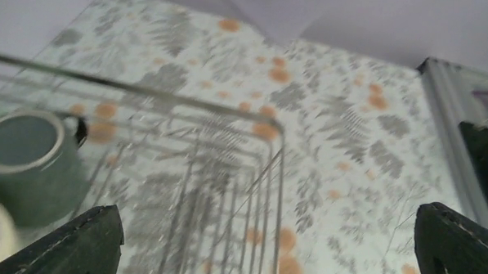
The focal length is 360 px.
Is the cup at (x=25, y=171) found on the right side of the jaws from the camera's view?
No

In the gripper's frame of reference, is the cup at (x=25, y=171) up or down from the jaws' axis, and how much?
It's 11.6 centimetres down in the gripper's frame.

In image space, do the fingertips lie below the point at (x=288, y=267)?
No.

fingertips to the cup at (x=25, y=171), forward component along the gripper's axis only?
Still 17.5 centimetres.

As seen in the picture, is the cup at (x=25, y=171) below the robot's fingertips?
No.

